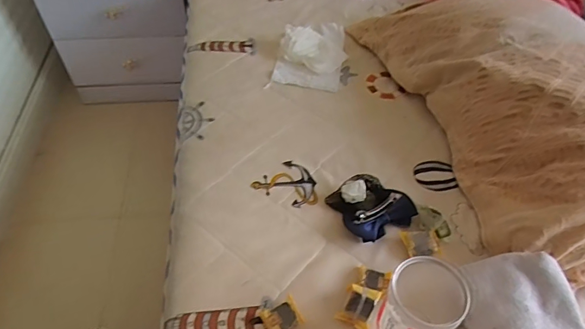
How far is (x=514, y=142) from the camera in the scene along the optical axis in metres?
0.641

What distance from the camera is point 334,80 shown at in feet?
2.886

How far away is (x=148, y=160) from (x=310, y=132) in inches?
26.86

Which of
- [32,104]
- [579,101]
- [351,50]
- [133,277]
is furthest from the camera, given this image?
[32,104]

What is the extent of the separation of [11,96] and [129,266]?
593 millimetres

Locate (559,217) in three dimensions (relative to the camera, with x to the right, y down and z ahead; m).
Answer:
(0.351, 0.070, 0.555)

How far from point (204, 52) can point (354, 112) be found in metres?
0.358

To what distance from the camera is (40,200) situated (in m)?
1.138

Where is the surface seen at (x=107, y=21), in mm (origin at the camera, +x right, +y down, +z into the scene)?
(-514, -398, 1173)

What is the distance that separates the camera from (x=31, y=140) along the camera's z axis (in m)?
1.224

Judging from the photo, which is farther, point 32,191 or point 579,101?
point 32,191

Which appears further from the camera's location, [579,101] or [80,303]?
[80,303]

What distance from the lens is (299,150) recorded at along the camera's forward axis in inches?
29.49

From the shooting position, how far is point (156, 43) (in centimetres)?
123.3

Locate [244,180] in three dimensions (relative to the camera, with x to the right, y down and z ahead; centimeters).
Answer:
(-8.0, 2.7, 70.6)

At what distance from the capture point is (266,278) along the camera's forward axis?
0.597 m

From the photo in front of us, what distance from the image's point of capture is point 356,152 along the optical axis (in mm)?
763

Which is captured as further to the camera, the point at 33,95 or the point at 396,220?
the point at 33,95

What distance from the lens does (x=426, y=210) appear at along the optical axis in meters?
0.638

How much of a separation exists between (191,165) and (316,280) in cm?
28.8

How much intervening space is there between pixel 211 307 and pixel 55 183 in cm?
84.2

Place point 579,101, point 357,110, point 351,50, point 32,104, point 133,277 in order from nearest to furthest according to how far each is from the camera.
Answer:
point 579,101 → point 357,110 → point 351,50 → point 133,277 → point 32,104

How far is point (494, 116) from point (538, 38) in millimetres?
168
